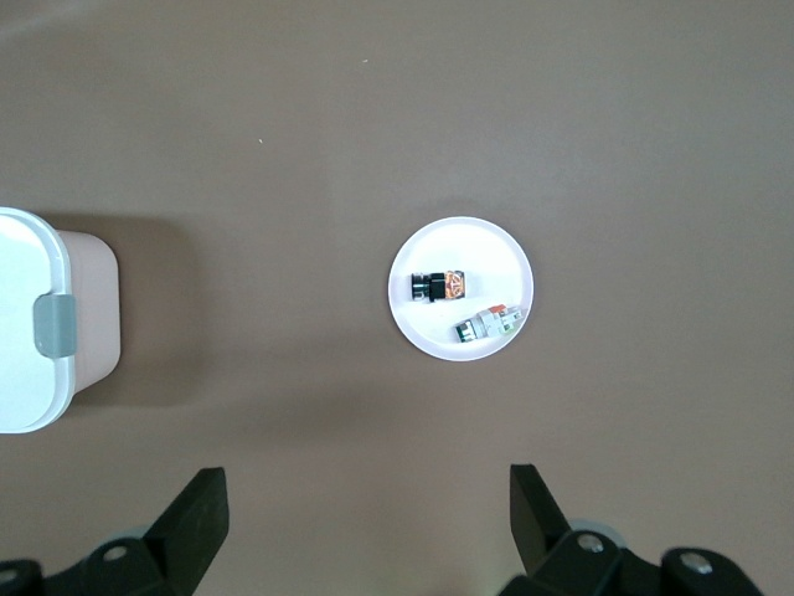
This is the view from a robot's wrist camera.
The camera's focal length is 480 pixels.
distance from camera to the white plate located at 469,245?
A) 62 cm
B) 29 cm
C) 14 cm
D) 7 cm
Answer: A)
The white plate located at 469,245 width?
A) 10 cm
B) 18 cm
Answer: B)
